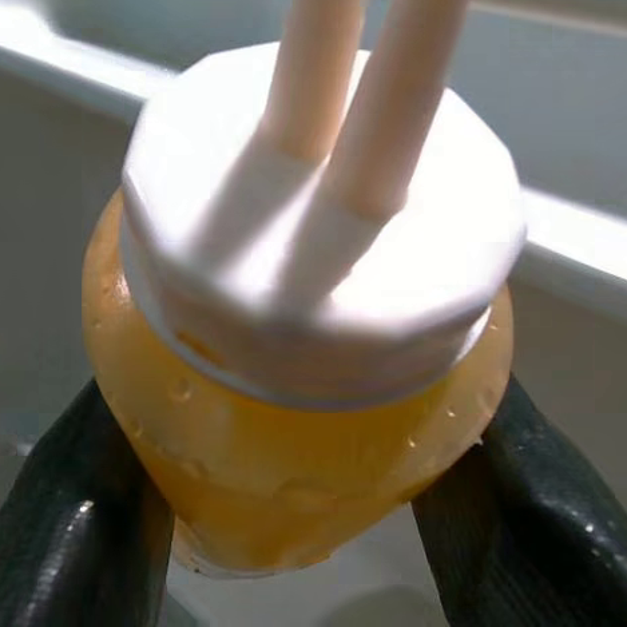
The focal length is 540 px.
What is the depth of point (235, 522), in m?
0.064
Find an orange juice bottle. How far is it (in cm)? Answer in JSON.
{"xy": [245, 403], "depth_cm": 5.6}
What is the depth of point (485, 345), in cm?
6.2
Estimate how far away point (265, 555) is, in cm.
7.4
